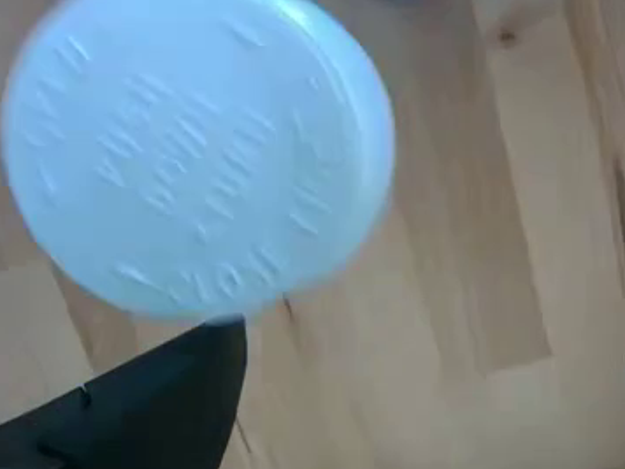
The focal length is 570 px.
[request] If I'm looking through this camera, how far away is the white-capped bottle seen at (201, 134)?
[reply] 7.9 cm.
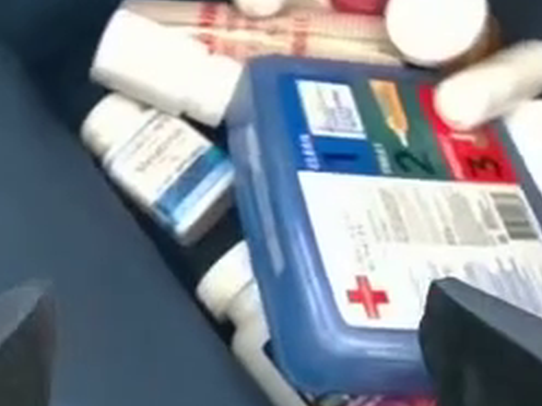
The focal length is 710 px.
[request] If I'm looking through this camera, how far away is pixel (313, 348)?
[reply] 26.8 cm.
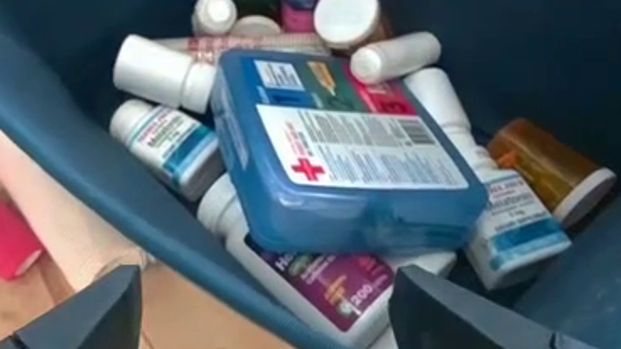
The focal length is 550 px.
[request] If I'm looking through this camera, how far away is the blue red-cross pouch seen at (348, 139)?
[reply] 32.5 cm.
